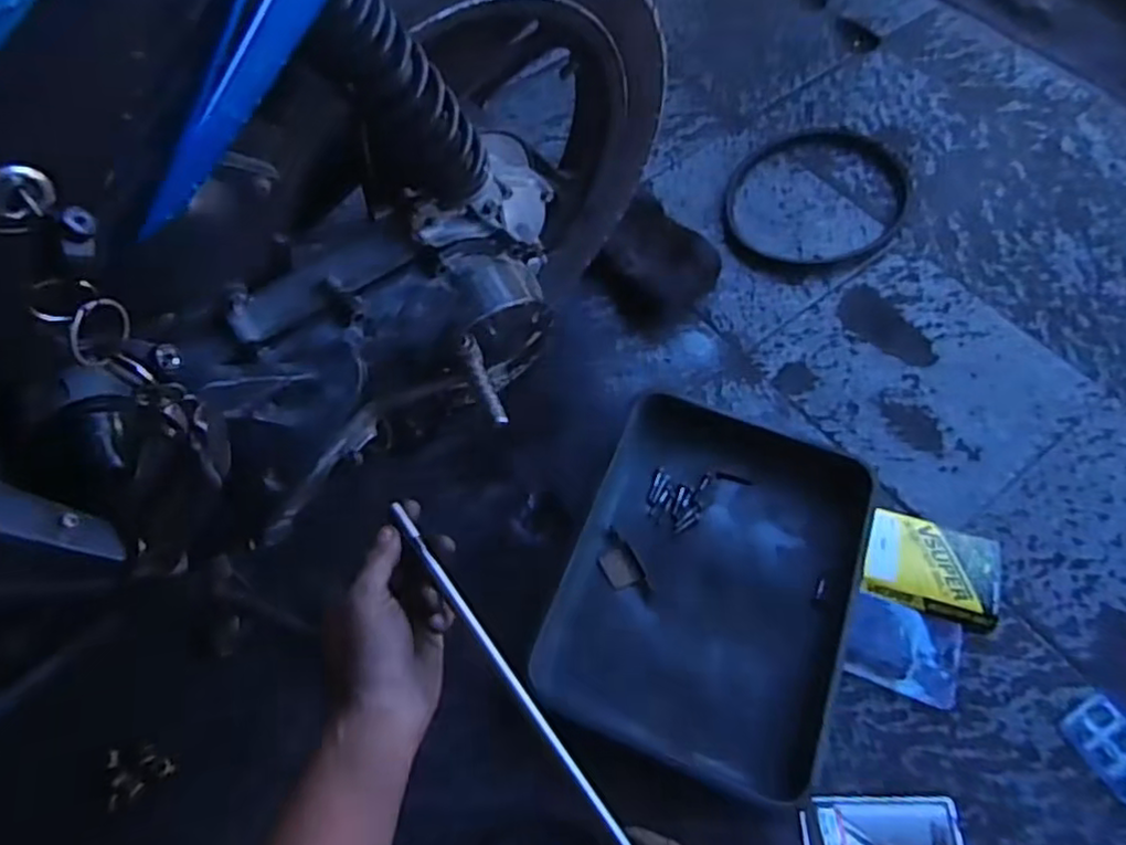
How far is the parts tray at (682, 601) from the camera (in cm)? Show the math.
Endpoints: (763, 427), (652, 760)
Real size: about 35.4 cm
Apparent size = sqrt((763 - 652)^2 + (760 - 427)^2) = 351 px
Focal length: about 730 px
Depth = focal length * real size / apparent size = 730 * 35.4 / 351 = 73.6 cm
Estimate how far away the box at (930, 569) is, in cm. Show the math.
Endpoints: (866, 549), (1000, 591)
Real size: about 14.3 cm
Apparent size = sqrt((1000 - 866)^2 + (591 - 549)^2) = 140 px
Depth = focal length * real size / apparent size = 730 * 14.3 / 140 = 74.6 cm
